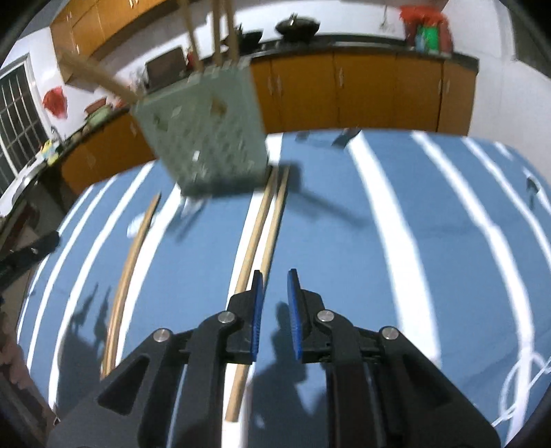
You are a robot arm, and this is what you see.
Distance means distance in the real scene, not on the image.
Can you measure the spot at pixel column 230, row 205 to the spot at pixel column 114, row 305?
Between the spot at pixel column 230, row 205 and the spot at pixel column 114, row 305, the distance is 18.2 centimetres.
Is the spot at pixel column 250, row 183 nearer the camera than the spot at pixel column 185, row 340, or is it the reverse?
Of the spot at pixel column 250, row 183 and the spot at pixel column 185, row 340, the lower depth value goes to the spot at pixel column 185, row 340.
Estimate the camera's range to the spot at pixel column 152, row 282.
The spot at pixel column 152, row 282 lies at roughly 18.9 centimetres from the camera.
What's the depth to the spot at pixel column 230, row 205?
The depth of the spot at pixel column 230, row 205 is 24.6 centimetres.
